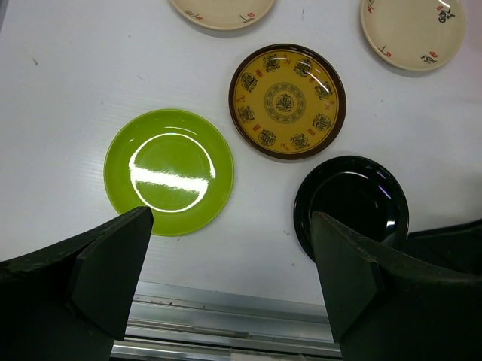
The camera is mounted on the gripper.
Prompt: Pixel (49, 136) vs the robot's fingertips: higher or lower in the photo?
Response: higher

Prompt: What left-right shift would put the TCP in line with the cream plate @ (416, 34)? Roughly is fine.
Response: 25 cm to the right

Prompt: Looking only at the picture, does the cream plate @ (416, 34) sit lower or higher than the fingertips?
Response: higher

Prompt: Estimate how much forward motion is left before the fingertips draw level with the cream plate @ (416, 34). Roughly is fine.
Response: 35 cm

